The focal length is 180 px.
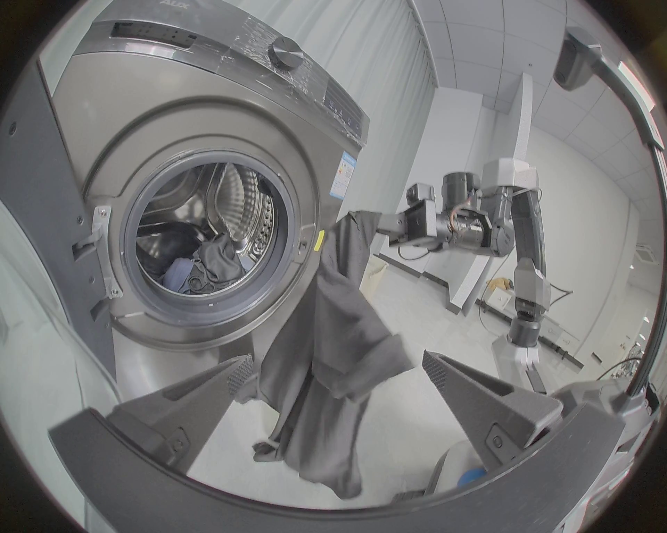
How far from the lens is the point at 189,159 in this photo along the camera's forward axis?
175 millimetres

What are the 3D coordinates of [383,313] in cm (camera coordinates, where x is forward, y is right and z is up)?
(121.6, 35.4, -33.4)

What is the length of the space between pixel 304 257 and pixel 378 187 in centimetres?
155.7

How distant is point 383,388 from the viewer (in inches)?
25.13

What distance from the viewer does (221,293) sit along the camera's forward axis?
38.7 cm

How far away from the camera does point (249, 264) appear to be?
22.97 inches

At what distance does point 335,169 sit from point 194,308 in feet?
1.42

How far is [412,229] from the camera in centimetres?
23.5

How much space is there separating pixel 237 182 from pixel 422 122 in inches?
100.96

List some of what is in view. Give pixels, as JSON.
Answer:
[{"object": "cloth", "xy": [328, 347]}]

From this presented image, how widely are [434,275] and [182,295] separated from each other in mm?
2771

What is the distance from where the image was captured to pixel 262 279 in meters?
0.42

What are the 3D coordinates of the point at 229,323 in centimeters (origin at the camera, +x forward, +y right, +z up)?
(35.7, -23.0, -12.9)

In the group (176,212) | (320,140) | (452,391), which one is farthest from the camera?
(176,212)

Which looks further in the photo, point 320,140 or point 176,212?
point 176,212

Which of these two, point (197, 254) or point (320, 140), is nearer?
point (320, 140)

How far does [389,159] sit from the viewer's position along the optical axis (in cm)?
162.1

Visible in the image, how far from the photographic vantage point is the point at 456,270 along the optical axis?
2.07m
